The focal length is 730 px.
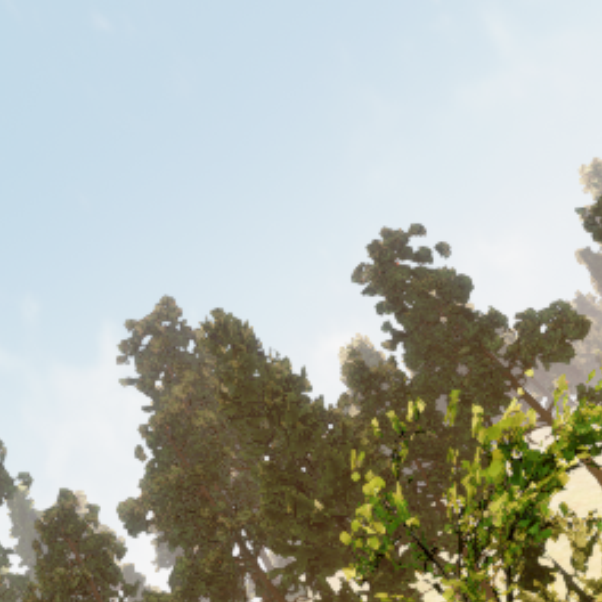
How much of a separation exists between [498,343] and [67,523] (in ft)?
108

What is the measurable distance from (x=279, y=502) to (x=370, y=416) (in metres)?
8.02

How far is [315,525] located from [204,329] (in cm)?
1635

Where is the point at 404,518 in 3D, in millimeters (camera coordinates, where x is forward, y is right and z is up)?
(18114, 2289, -5196)

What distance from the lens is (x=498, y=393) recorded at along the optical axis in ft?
146

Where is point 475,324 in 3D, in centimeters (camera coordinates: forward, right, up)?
(4505, 966, -141)

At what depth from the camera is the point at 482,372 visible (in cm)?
4612

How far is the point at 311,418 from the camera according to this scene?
47.1 metres

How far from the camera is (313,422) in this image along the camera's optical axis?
47020 mm

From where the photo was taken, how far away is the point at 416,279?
48.9m

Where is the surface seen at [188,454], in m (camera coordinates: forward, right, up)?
(51.83, -8.41, -11.09)

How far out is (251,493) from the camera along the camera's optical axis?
186ft

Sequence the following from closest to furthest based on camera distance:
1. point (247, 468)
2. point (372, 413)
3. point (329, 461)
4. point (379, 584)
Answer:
1. point (379, 584)
2. point (329, 461)
3. point (372, 413)
4. point (247, 468)

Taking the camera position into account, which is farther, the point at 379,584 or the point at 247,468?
the point at 247,468

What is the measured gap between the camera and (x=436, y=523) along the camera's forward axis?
4336 centimetres

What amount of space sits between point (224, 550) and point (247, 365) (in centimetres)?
1228

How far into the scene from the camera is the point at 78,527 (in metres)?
52.7

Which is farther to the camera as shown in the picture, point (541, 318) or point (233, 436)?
point (233, 436)

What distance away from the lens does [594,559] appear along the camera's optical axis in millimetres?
67624

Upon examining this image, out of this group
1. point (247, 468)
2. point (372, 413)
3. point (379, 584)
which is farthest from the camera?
point (247, 468)

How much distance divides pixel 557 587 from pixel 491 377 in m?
31.4

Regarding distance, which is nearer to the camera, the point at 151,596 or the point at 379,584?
the point at 379,584

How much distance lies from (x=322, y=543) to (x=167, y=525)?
11.4m
